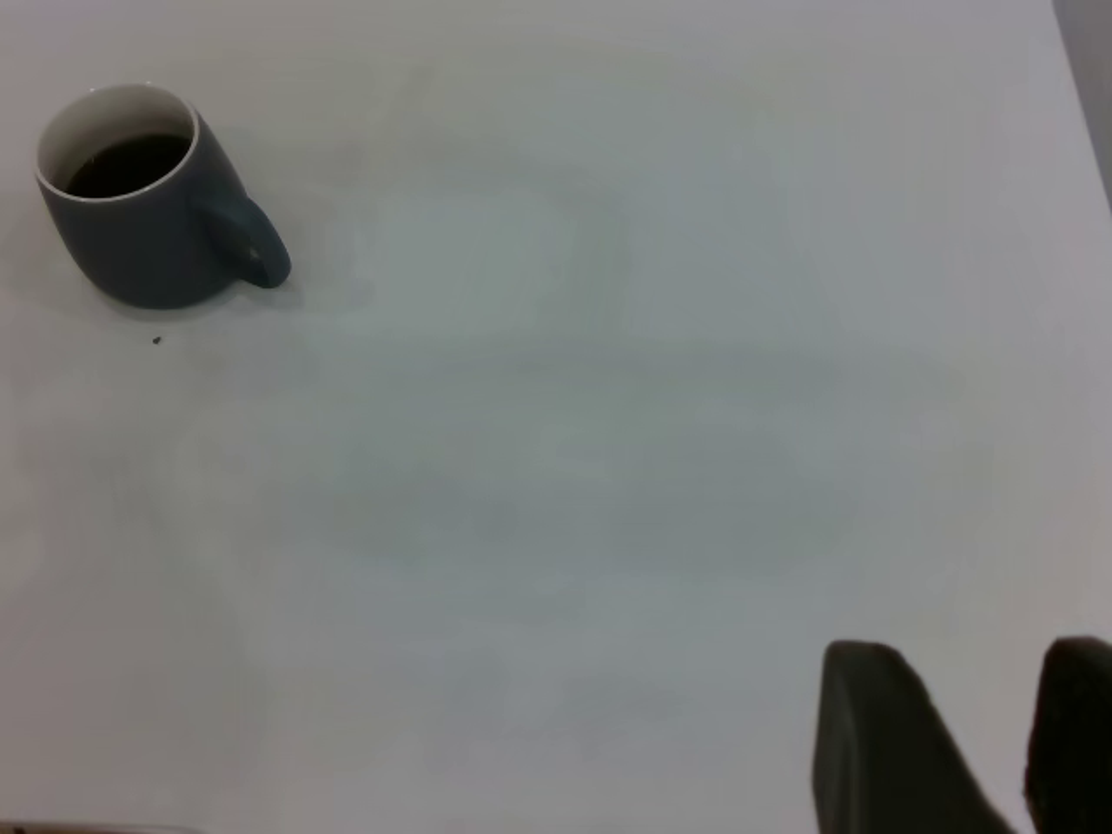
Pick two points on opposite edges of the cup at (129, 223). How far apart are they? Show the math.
Actual size ≈ 9.6 cm
Opposite edges: (76, 259), (228, 160)
Size in the image = √((228 - 76)² + (259 - 160)²) = 181 px
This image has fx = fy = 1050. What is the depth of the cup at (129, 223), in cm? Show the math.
Distance = focal length × actual size / size in the image = 1050 × 9.6 / 181 = 55.7 cm
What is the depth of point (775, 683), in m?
0.48
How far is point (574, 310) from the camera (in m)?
0.58
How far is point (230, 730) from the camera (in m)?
0.47
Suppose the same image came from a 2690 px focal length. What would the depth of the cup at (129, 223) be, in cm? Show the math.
Distance = focal length × actual size / size in the image = 2690 × 9.6 / 181 = 142.7 cm
